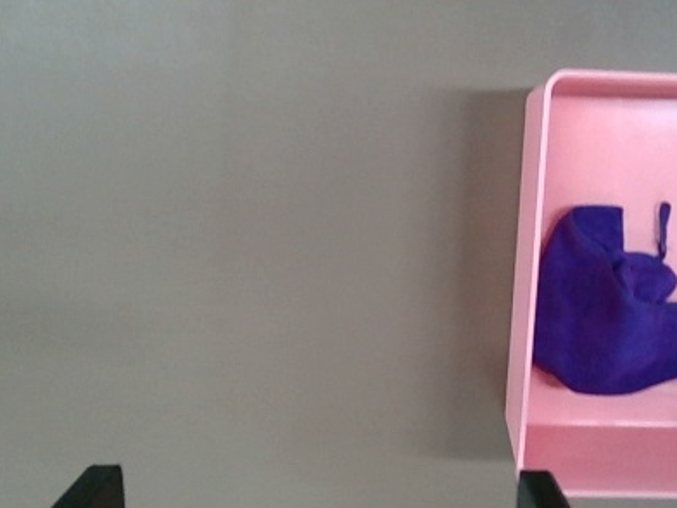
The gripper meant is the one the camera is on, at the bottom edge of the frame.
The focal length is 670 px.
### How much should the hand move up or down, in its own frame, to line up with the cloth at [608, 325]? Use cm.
It's 5.4 cm down in the gripper's frame.

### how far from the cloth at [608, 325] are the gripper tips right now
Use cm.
43.3 cm, roughly.

